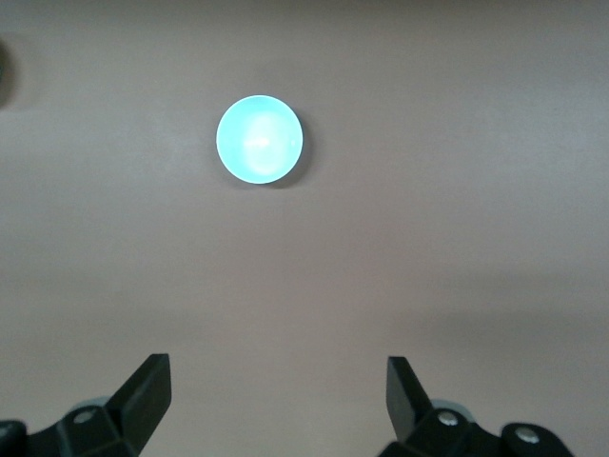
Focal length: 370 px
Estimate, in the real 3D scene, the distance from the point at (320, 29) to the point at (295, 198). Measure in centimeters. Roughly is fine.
It's about 25 centimeters.
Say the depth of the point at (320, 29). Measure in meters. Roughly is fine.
About 0.53 meters from the camera.
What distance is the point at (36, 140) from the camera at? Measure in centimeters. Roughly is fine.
The point at (36, 140) sits about 58 centimeters away.
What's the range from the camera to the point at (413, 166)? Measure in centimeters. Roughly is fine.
54 centimeters from the camera.
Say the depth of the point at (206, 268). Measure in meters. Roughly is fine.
Approximately 0.58 meters.
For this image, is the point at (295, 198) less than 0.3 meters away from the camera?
nope
